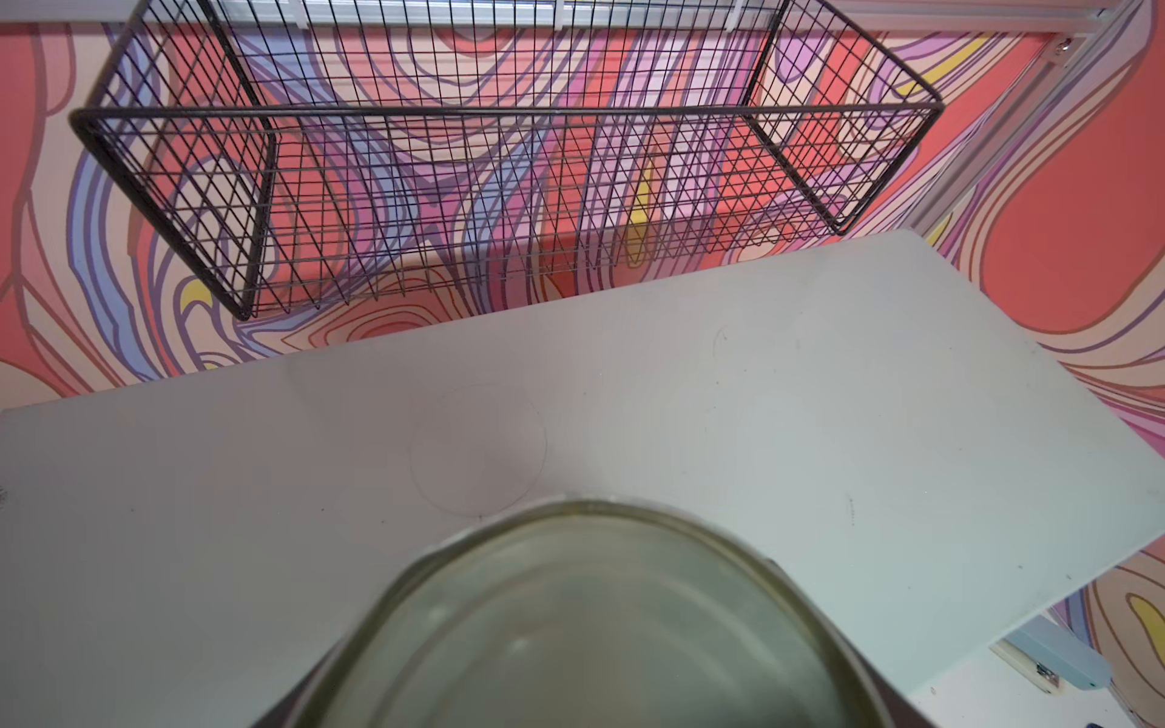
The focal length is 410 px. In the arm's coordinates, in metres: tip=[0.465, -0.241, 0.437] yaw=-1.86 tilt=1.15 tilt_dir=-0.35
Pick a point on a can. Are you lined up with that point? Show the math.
Can: at (540, 620)
Where the gripper would land if lowered straight down: (558, 635)
Offset right in the picture ≈ -0.010 m
Offset up in the picture ≈ -0.007 m (as if seen from straight overhead; perspective puts the point's pixel above the landing spot)
Picture right, in the arm's axes = (cos(yaw), sin(yaw)) = (cos(-1.86), sin(-1.86)) = (-0.285, -0.958)
Picture up, in the arm's axes = (-sin(yaw), cos(yaw)) = (0.958, -0.285)
Move = offset right * picture right + offset up * picture up = -0.010 * (-0.285, -0.958) + (-0.007) * (0.958, -0.285) = (-0.004, 0.012) m
New position = tip + move = (0.465, -0.241) + (-0.004, 0.012) = (0.461, -0.229) m
Distance to move = sqrt((-0.004)^2 + 0.012^2) = 0.013 m
Lined up (within 0.02 m)? 0.013 < 0.02, so yes
